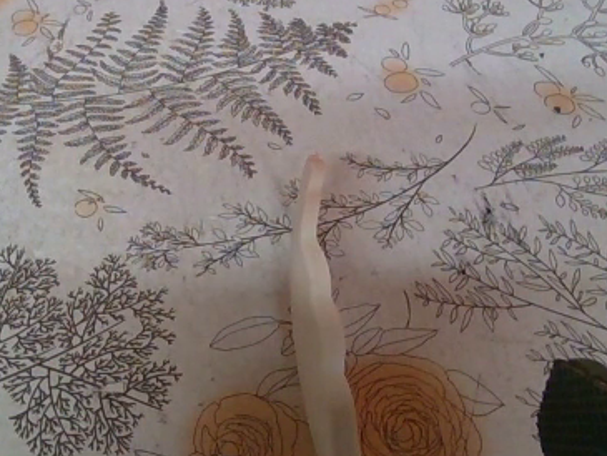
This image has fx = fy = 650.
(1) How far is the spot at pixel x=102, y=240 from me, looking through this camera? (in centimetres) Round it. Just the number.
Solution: 20
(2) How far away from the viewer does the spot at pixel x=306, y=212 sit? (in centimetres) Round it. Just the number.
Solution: 21
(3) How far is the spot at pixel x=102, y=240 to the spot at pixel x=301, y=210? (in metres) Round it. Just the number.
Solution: 0.06
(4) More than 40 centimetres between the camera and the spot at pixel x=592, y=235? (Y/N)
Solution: N
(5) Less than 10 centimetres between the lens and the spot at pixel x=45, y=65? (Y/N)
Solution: N
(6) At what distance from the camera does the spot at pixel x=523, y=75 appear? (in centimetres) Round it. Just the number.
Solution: 25
